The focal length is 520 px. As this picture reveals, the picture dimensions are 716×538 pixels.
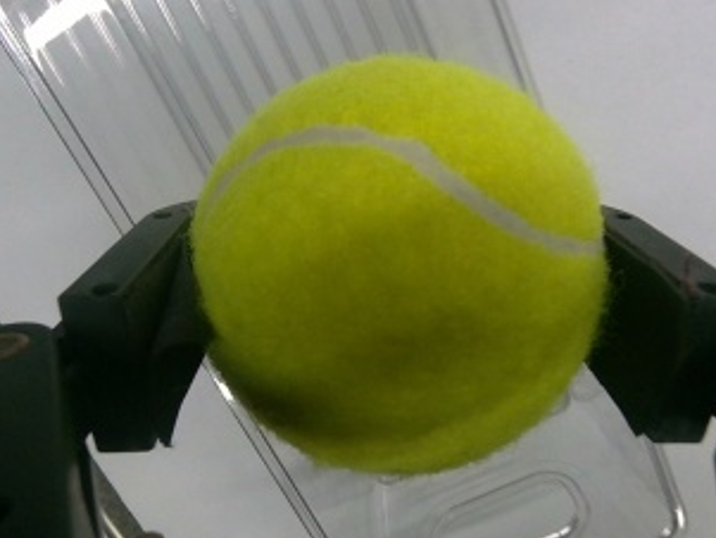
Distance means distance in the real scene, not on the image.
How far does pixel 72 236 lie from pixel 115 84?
59 mm

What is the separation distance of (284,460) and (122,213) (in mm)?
122

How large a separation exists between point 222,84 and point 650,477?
0.247 m

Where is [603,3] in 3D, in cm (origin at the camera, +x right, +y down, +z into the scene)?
(8.5, -9.2, 17.6)

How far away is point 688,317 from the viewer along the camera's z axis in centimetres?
7.2

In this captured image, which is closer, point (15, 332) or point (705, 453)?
point (15, 332)

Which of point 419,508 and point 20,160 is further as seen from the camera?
point 419,508

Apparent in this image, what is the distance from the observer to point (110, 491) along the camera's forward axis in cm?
22.4

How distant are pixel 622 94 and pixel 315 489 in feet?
0.663

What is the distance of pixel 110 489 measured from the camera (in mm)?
224

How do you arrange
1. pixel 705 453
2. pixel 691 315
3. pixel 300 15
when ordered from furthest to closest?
pixel 705 453 → pixel 300 15 → pixel 691 315

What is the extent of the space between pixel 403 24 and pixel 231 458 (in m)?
0.185

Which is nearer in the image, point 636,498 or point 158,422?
point 158,422

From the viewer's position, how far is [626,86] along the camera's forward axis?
0.184 metres

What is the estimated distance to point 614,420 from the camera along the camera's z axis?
0.734 ft

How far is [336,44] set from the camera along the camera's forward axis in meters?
0.176

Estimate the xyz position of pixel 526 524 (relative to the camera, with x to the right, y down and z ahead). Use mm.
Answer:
(78, 119, 238)

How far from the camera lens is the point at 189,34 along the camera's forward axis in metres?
0.174

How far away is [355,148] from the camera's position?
62 mm

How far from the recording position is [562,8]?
6.94 inches

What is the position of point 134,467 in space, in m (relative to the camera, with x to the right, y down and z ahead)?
(-0.096, 0.085, 0.222)

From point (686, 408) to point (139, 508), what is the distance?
0.745 ft

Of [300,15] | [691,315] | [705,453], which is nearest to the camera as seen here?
[691,315]
